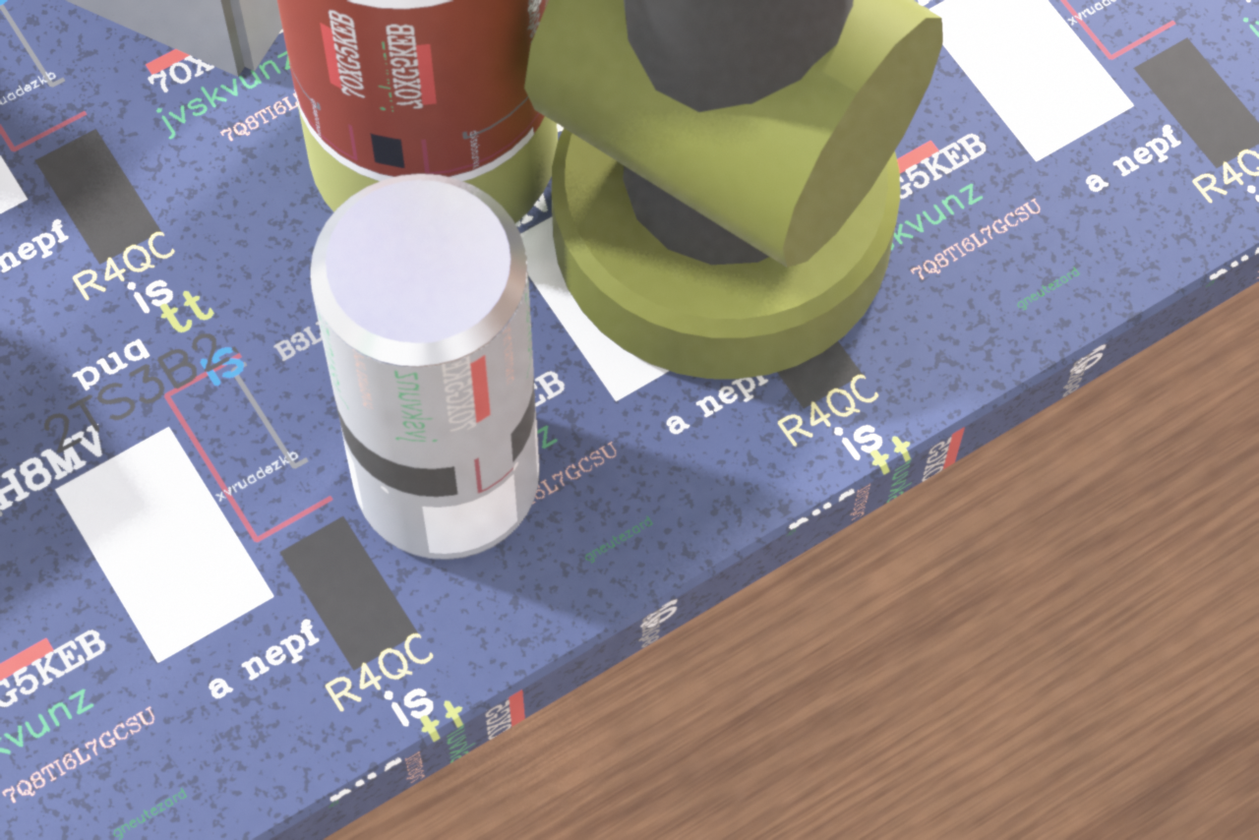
The can located at (x=431, y=362) has a depth from the camera of 66.5 centimetres.
In the comparison between the surface at (x=909, y=37) and the surface at (x=981, y=138), the closer to the camera is the surface at (x=909, y=37).
Checking the surface at (x=377, y=339) against the surface at (x=331, y=159), the one with less depth is the surface at (x=377, y=339).
The surface at (x=196, y=239) has a depth from the camera of 82.6 centimetres.
